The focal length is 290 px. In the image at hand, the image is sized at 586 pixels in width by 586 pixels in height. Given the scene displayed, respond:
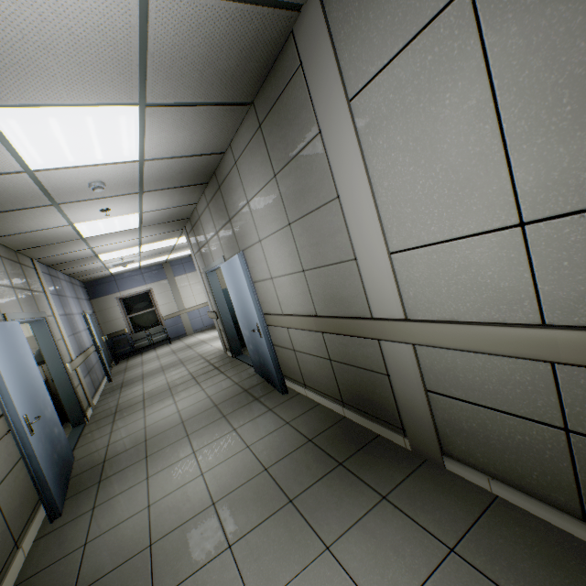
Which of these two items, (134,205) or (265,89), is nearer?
(265,89)

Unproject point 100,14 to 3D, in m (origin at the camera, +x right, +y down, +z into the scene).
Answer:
(-1.02, -1.48, 1.56)

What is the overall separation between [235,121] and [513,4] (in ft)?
8.16

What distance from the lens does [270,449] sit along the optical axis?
9.75 ft

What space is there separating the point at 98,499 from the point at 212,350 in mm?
5391

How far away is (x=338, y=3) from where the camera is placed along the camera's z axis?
1716mm

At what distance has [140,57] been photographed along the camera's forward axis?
6.28ft

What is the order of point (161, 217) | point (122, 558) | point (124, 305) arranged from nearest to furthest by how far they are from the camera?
point (122, 558) < point (161, 217) < point (124, 305)

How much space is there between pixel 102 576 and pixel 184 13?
374cm

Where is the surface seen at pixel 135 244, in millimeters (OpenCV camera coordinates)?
(-3952, -1203, 7332)

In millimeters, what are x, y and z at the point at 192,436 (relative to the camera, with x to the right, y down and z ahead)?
(-1277, 1824, 3730)

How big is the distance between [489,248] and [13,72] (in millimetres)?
2851

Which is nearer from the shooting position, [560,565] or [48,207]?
[560,565]

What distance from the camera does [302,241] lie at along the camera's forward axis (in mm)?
2826

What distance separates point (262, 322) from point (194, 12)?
9.95ft

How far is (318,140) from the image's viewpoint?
2.21 meters

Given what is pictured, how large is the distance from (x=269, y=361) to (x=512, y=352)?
10.1 ft

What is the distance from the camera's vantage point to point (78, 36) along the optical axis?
5.37ft

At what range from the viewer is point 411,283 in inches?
74.5

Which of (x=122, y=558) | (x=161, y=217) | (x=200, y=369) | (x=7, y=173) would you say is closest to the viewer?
(x=122, y=558)

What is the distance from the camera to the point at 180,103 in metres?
2.49

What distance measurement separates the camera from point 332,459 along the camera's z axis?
2.56m
